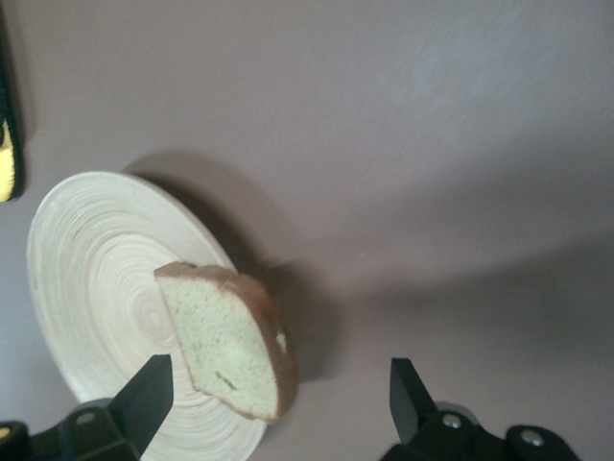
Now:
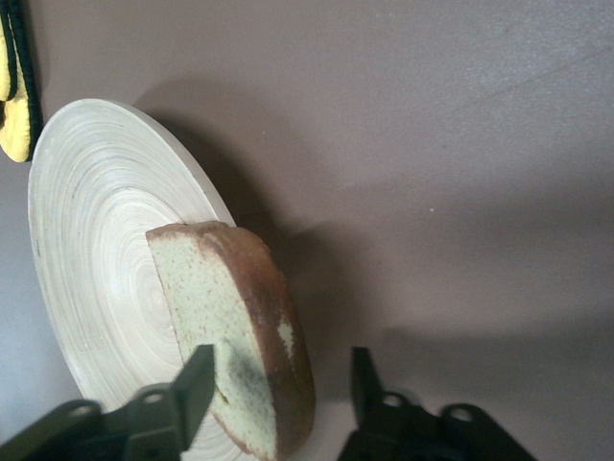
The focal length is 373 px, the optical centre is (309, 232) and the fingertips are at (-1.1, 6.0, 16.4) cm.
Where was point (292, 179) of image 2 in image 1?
[267, 230]
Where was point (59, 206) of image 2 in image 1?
[58, 247]
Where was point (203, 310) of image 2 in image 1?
[218, 328]
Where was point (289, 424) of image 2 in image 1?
[285, 393]
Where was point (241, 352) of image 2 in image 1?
[251, 353]
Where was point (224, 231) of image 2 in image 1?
[238, 279]
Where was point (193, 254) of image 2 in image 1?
[211, 293]
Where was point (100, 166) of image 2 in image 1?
[102, 217]
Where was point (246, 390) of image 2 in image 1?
[254, 377]
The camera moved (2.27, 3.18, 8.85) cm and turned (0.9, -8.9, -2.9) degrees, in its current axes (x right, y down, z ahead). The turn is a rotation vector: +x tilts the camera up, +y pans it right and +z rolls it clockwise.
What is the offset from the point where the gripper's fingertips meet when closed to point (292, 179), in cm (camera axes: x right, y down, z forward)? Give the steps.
Match in image 1: (267, 230)
Lens distortion: small
With the camera's turn undone = (267, 230) rotated by (-0.9, 8.9, 2.9) degrees = (325, 235)
Parallax in y = 235 - 179 = 56 px
Pixels from centre = 235 - 232 = 3 px
Depth = (focal length * move down - pixels from centre * move ahead) / parallax = (373 * 3.18 - 3 * 8.85) / 56 = (1186.14 - 26.55) / 56 = 1159.59 / 56 = 20.7 cm
Right of the camera = (x - centre x) * depth / focal length = (292 - 309) * 20.7 / 373 = -0.9 cm
Down from the camera = (y - centre y) * depth / focal length = (179 - 232) * 20.7 / 373 = -2.9 cm
From the fingertips = (right, down, depth) - fingertips = (-0.9, -2.9, 20.7) - (-1.1, 6.0, 16.4) = (0.2, -8.9, 4.3) cm
Between the fingers? no
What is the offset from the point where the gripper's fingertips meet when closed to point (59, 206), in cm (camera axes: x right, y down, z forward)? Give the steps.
Match in image 1: (58, 247)
Lens distortion: small
With the camera's turn undone = (58, 247) rotated by (-0.9, 8.9, 2.9) degrees = (134, 241)
Parallax in x = 134 - 59 = 75 px
Pixels from centre = 134 - 309 = -175 px
Depth = (focal length * move right - pixels from centre * move ahead) / parallax = (373 * 2.27 - (-175) * 8.85) / 75 = (846.71 - (-1548.75)) / 75 = 2395.46 / 75 = 31.9 cm
Right of the camera: about -21.7 cm
Down from the camera: about -2.3 cm
From the fingertips = (right, down, depth) - fingertips = (-21.7, -2.3, 31.9) - (-1.1, 6.0, 16.4) = (-20.6, -8.3, 15.5) cm
Between the fingers? no
